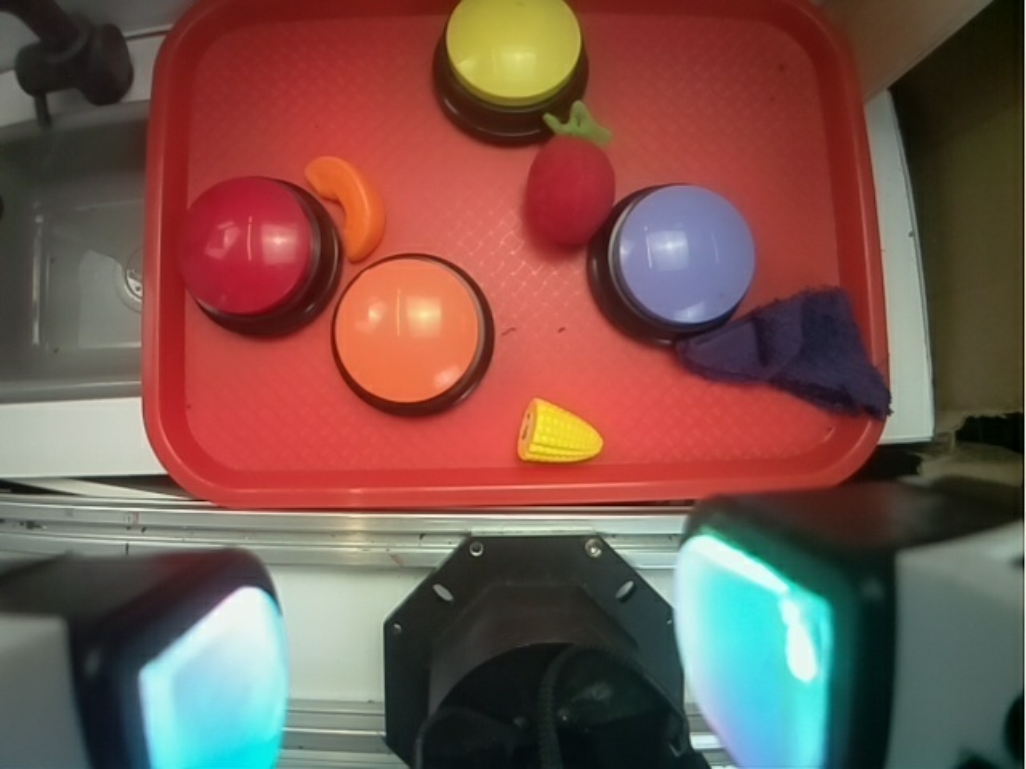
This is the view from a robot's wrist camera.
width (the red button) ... 3 inches
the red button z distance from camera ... 10 inches
